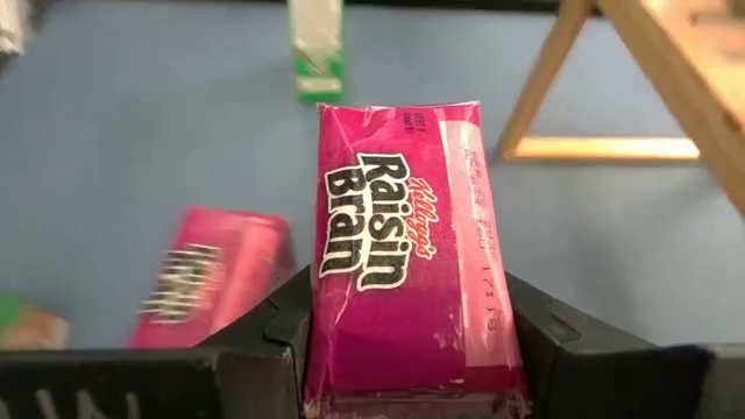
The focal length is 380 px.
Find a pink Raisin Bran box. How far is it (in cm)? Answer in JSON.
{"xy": [414, 354], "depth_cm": 6.6}
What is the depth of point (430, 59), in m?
0.410
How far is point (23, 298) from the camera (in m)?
0.249
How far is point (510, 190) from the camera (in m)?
0.318
